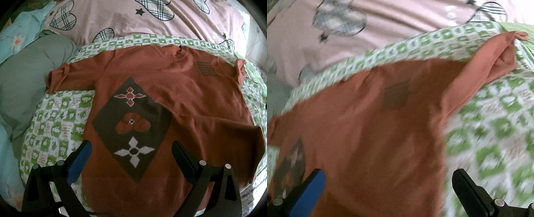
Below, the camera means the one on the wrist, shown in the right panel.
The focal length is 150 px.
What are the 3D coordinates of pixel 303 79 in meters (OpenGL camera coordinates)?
(-0.459, 0.152, -0.614)

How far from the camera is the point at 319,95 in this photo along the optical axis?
17.98 inches

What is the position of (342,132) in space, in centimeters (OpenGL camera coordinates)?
(-13.2, -5.4, -32.6)

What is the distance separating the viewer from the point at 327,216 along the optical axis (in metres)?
0.167

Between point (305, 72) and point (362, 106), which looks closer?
point (362, 106)

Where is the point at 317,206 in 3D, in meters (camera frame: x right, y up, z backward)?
(-0.134, -0.158, -0.183)

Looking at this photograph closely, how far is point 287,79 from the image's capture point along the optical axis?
592mm

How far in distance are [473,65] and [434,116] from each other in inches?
5.22

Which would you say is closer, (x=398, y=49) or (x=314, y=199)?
(x=314, y=199)

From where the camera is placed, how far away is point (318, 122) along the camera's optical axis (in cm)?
37.8

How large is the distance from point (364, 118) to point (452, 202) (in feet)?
0.840

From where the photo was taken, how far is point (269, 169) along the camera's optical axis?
1.062ft

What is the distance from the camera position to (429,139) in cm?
20.4

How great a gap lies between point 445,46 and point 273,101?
776 millimetres

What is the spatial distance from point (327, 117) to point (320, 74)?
0.306 m

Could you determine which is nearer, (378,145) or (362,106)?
(378,145)

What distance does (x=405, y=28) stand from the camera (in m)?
0.492

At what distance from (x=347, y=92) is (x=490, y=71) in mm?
370

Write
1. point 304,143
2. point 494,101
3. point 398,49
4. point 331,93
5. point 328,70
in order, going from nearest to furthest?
point 494,101, point 304,143, point 331,93, point 398,49, point 328,70

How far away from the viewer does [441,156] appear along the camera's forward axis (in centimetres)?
18.0

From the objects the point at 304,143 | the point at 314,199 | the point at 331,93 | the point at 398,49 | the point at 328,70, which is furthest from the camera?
the point at 328,70

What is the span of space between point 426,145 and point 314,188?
0.154 m

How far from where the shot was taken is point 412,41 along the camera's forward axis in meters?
0.482
